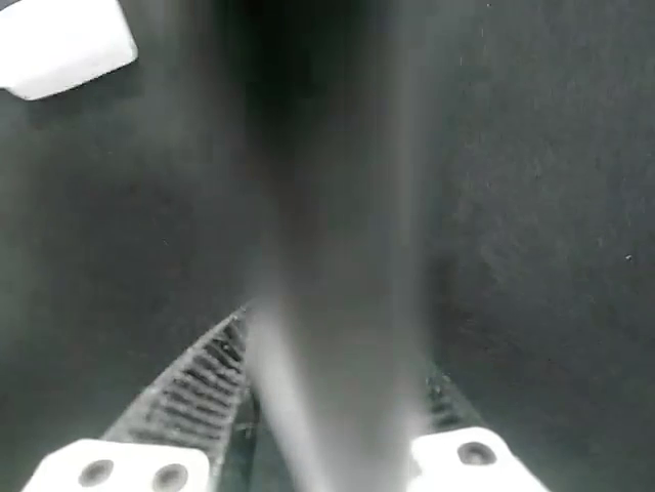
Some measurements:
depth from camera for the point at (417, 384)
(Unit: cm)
9.5cm.
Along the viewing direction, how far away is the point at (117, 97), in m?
0.186m.
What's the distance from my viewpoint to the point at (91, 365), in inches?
7.2in.
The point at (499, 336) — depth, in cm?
18.7cm.
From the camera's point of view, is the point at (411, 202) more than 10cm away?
Yes.
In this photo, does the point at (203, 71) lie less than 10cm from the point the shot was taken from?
No.
